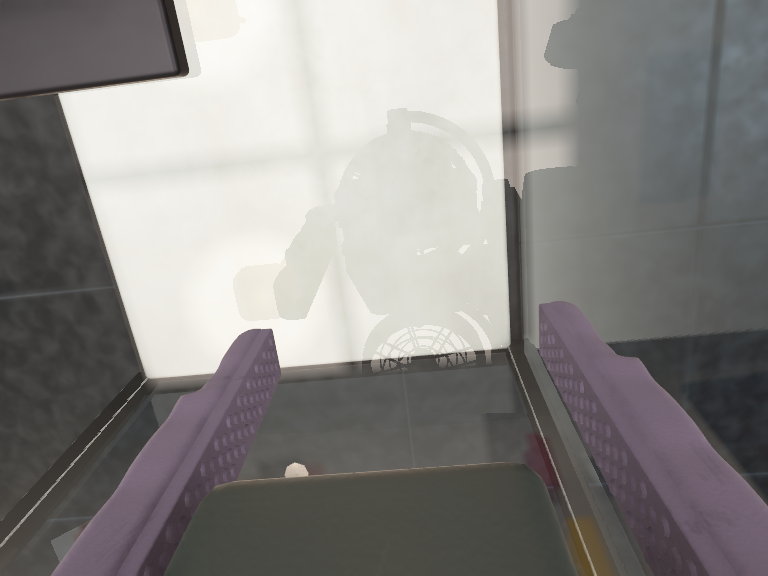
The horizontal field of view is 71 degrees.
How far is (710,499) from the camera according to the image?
0.082m

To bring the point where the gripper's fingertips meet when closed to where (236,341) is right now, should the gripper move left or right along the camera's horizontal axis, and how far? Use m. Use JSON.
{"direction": "left", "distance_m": 0.050}

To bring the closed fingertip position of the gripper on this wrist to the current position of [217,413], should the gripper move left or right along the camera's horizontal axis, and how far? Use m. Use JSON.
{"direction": "left", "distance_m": 0.045}

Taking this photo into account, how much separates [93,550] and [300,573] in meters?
0.066

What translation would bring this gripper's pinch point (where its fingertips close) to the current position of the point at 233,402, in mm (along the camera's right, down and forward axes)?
(-43, 11, -39)

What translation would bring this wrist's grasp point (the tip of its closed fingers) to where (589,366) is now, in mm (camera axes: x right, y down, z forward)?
(40, 2, -44)

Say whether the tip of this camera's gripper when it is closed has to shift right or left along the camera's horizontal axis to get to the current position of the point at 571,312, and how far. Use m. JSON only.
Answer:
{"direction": "right", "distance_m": 0.046}

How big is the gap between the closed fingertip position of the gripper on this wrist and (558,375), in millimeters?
47

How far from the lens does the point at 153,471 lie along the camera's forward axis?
0.343 ft

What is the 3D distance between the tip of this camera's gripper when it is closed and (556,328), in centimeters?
4.6

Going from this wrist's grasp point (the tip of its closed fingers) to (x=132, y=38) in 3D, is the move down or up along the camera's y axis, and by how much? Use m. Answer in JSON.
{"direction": "up", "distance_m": 0.086}

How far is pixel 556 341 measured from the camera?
0.144m

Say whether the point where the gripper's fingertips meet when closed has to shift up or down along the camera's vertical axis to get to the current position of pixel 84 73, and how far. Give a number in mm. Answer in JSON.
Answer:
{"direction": "up", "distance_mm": 77}

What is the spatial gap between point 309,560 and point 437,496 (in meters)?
0.011

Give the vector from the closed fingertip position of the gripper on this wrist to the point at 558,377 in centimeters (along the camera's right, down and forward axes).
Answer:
(3.9, 0.7, -2.5)

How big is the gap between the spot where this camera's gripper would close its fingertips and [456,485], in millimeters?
122

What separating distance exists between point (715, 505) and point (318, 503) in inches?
2.63

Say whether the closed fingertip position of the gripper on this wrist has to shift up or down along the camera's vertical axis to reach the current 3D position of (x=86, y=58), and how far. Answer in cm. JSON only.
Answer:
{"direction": "up", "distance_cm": 8.1}

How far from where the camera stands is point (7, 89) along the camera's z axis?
15.7 cm

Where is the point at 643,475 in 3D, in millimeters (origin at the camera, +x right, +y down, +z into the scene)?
(44, 32, 91)
